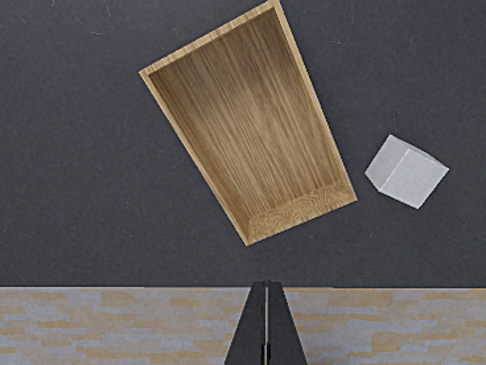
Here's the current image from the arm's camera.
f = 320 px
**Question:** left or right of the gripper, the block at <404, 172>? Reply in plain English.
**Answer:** To reach the block at <404, 172>, the hand has to go right.

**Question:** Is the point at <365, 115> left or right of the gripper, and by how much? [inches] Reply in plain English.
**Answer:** The TCP must translate sideways to align with the point at <365, 115>, by 3.8 inches to the right.

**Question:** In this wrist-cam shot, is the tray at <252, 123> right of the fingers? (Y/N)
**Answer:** N

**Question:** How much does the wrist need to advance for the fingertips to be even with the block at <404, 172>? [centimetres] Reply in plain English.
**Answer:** Measured along the approach axis, the fingertips are short of the block at <404, 172> by 19.2 centimetres.

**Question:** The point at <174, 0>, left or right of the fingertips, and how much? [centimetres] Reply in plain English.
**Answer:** Laterally, the point at <174, 0> lies away from the gripper tips by 8.1 centimetres to the left.

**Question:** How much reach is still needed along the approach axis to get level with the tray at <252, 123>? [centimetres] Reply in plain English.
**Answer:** The approach-axis offset between the TCP and the tray at <252, 123> is 23.2 centimetres.

